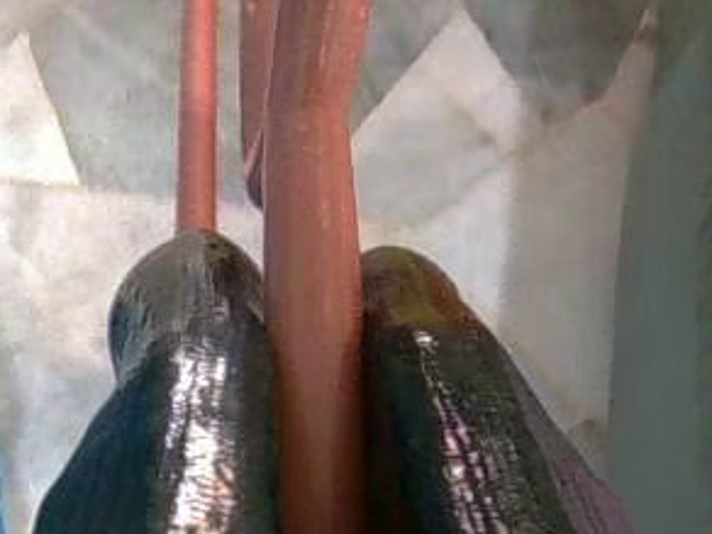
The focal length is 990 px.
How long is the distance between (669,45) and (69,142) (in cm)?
57.6

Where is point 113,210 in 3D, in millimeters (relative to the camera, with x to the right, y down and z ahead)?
(-213, -48, 846)

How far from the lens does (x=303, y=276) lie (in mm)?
79

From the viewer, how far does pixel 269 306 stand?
0.079 m

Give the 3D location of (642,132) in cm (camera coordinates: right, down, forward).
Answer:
(23.5, -11.2, 86.6)

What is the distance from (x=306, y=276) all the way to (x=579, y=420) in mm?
842

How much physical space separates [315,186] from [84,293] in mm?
759

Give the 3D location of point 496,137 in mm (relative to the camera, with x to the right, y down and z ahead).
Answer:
(131, -124, 984)

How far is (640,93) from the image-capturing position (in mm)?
1054

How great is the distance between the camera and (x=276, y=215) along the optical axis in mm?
82

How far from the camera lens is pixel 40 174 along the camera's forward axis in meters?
0.839

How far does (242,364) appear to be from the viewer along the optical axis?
0.069 metres

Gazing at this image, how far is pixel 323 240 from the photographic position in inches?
3.19

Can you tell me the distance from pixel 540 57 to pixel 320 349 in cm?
100.5

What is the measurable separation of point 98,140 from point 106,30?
118 millimetres

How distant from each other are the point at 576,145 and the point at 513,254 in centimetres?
14.8

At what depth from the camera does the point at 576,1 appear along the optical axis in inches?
42.74

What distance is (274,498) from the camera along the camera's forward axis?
0.063 meters
